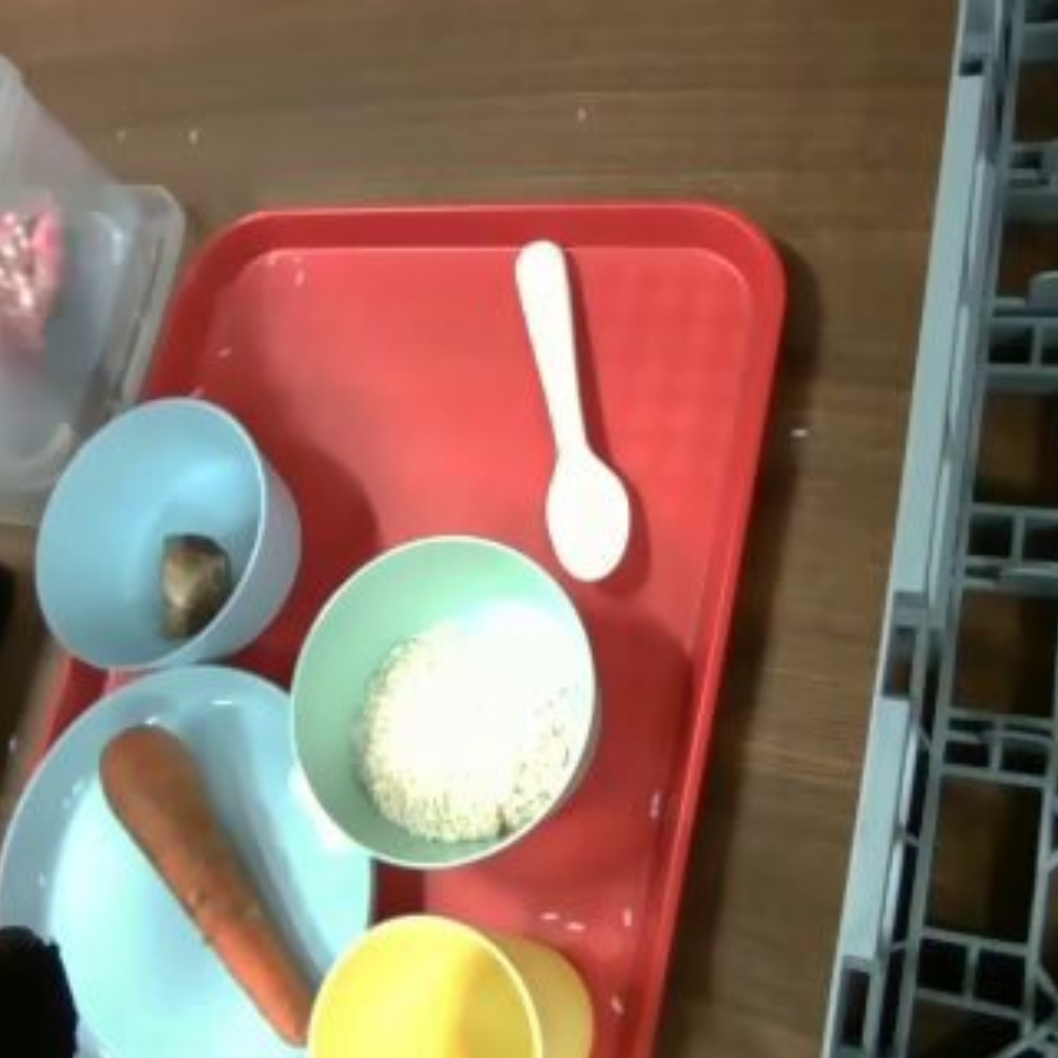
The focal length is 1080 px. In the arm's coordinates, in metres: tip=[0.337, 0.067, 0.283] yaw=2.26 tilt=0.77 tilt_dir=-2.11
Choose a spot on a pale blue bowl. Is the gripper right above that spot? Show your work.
Pale blue bowl: pixel (166, 477)
Going straight down, the gripper lands at: (831, 928)
Gap right in the image ~ -0.272 m
Gap up in the image ~ 0.187 m
Image right, in the arm's axes = (cos(yaw), sin(yaw)) = (cos(2.26), sin(2.26)) = (-0.636, 0.772)
Image up, in the arm's axes = (-sin(yaw), cos(yaw)) = (-0.772, -0.636)
Move = gap right * image right + gap up * image up = -0.272 * (-0.636, 0.772) + 0.187 * (-0.772, -0.636) = (0.029, -0.329) m
New position = tip + move = (0.337, 0.067) + (0.029, -0.329) = (0.366, -0.262) m
Length of the move = sqrt(0.029**2 + (-0.329)**2) = 0.330 m
Lined up (within 0.02 m)? 0.330 >= 0.02, so no
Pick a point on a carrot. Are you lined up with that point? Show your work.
Carrot: pixel (147, 765)
Going straight down, the gripper lands at: (831, 928)
Gap right in the image ~ -0.261 m
Gap up in the image ~ 0.059 m
Image right, in the arm's axes = (cos(yaw), sin(yaw)) = (cos(2.26), sin(2.26)) = (-0.636, 0.772)
Image up, in the arm's axes = (-sin(yaw), cos(yaw)) = (-0.772, -0.636)
Move = gap right * image right + gap up * image up = -0.261 * (-0.636, 0.772) + 0.059 * (-0.772, -0.636) = (0.120, -0.239) m
New position = tip + move = (0.337, 0.067) + (0.120, -0.239) = (0.457, -0.172) m
Length of the move = sqrt(0.120**2 + (-0.239)**2) = 0.267 m
Lined up (within 0.02 m)? 0.267 >= 0.02, so no
